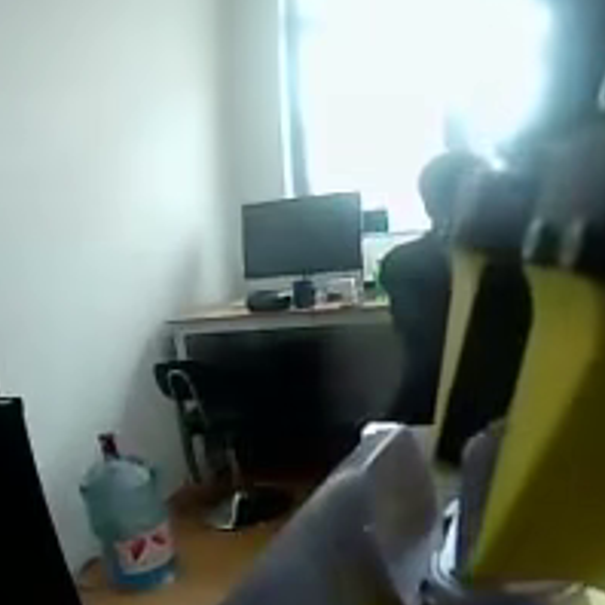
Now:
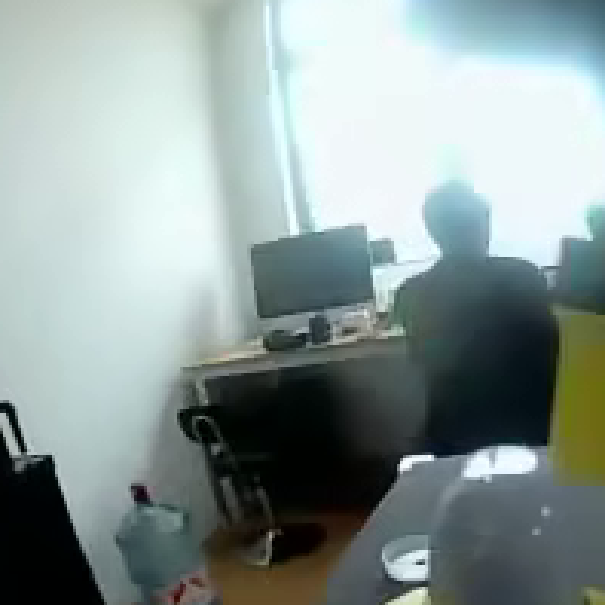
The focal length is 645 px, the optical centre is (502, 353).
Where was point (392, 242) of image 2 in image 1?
[387, 212]
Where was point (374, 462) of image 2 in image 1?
[345, 429]
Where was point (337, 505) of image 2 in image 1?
[307, 472]
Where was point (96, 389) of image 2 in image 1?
[74, 336]
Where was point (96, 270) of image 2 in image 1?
[85, 216]
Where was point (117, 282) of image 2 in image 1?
[105, 230]
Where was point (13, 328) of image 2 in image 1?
out of view
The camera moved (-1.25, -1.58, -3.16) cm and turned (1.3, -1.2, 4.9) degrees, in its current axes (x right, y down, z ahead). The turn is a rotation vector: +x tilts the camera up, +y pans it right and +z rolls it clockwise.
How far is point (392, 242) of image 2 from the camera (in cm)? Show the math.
In image 1: (387, 212)
Lens distortion: small
With the camera's turn undone = (387, 212) rotated by (-1.3, 1.2, -4.9) degrees = (390, 237)
Disparity in y = 237 − 242 = -5 px, too small to triangulate
Estimated depth ≈ 289.9 cm
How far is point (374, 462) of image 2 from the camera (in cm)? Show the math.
In image 1: (345, 429)
Lens distortion: small
With the camera's turn undone = (345, 429) rotated by (-1.3, 1.2, -4.9) degrees = (366, 456)
Disparity in x = 366 − 374 = -8 px, too small to triangulate
Estimated depth ≈ 278.6 cm
